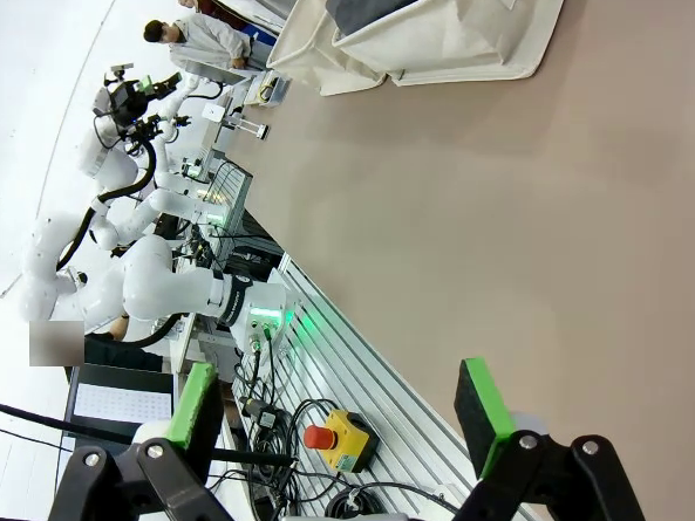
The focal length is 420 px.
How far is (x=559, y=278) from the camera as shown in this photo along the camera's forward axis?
0.961ft

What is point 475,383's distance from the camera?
0.119 m

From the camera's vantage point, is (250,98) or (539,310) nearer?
(539,310)

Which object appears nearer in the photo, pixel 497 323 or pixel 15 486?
pixel 497 323

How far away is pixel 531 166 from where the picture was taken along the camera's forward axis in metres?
0.342

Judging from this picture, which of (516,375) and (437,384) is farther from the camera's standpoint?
(437,384)

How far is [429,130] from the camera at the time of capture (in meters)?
0.488

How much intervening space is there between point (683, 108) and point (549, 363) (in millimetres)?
215

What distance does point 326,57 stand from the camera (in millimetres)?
601

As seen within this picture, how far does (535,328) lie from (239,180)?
6.563ft

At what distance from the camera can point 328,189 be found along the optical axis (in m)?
0.686

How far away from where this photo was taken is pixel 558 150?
1.050 feet

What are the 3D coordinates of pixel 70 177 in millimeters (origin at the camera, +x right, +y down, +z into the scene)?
(-3215, -976, 4176)

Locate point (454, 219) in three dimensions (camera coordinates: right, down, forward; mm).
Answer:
(105, -41, 412)

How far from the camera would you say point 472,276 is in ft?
1.222

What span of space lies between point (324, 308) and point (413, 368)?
0.515 metres

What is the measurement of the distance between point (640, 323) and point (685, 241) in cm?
6.1

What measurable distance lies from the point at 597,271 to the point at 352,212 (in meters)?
0.377

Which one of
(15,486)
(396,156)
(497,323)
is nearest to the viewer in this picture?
(497,323)

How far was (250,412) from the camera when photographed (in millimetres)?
981

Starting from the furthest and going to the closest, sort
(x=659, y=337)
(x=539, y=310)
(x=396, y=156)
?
(x=396, y=156)
(x=539, y=310)
(x=659, y=337)

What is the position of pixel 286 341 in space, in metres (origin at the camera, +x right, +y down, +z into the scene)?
(-0.146, 0.194, 1.006)

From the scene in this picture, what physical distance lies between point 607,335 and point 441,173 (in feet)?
0.847
